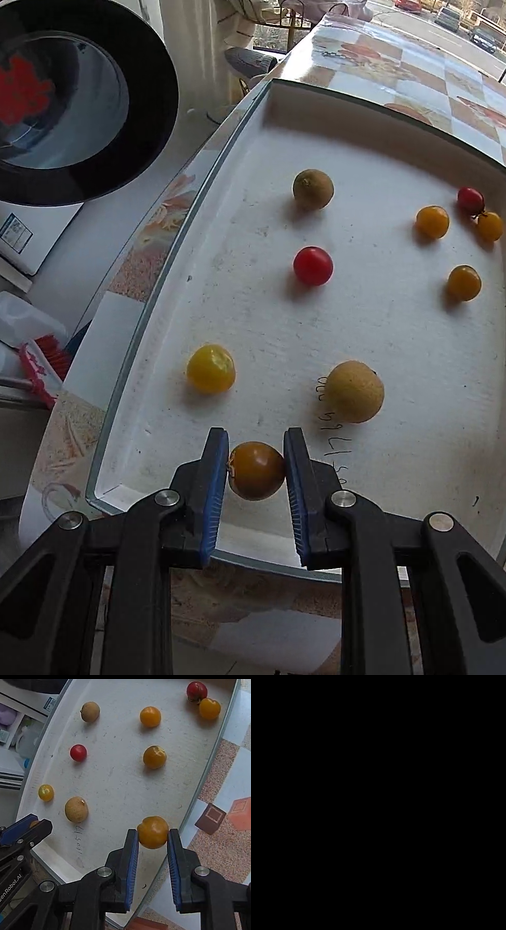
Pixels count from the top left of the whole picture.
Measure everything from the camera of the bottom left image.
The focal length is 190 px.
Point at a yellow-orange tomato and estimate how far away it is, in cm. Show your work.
Position in the image: (152, 832)
Endpoints: (150, 816), (156, 848)
Size in pixels = sqrt((156 - 150)^2 + (848 - 816)^2) = 33 px
Actual size ≈ 2.3 cm
Distance = focal length * actual size / size in pixels = 190 * 2.3 / 33 = 13.2 cm
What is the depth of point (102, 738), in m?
0.215
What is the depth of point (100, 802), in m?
0.205
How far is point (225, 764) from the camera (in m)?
0.170
